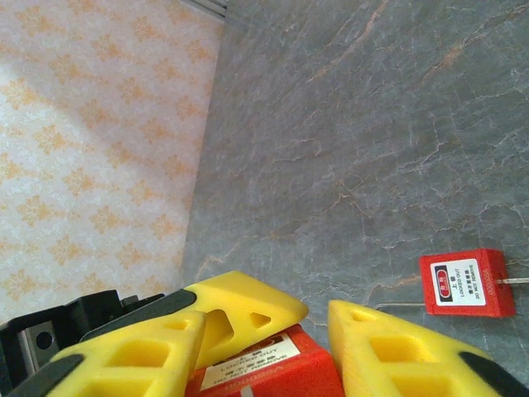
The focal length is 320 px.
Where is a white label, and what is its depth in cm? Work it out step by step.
Position in the image: (458, 285)
Endpoints: (434, 287), (481, 281)
Size in pixels = √((481 - 434)² + (287 - 281)²) = 47 px
Real size ≈ 2.8 cm
Distance = focal length · real size / size in pixels = 320 · 2.8 / 47 = 19.1 cm
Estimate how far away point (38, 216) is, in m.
0.615
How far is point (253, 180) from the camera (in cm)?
48.4
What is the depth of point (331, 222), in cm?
33.2
